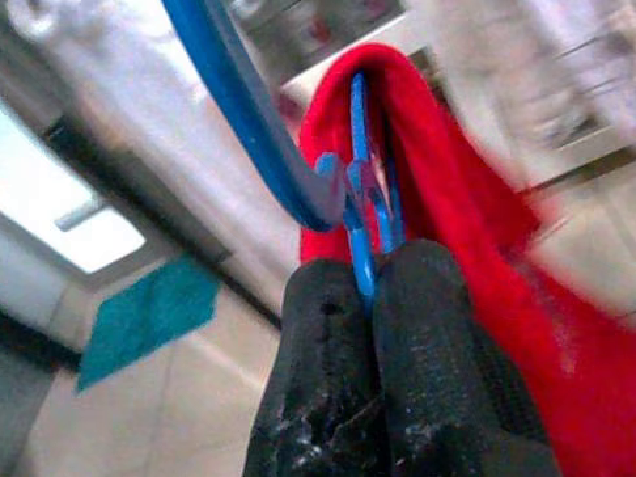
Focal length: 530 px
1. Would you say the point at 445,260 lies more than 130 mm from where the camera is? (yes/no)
no
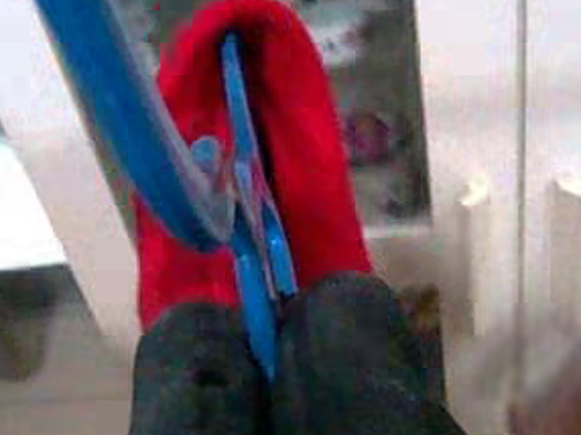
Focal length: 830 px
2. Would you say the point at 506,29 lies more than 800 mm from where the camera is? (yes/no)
no
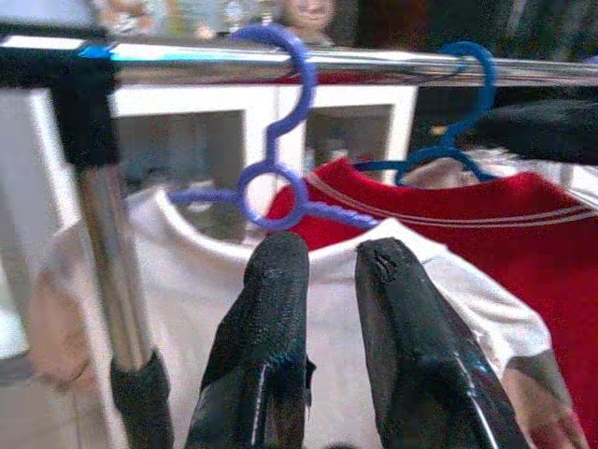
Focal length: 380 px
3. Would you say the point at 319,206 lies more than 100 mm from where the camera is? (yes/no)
yes
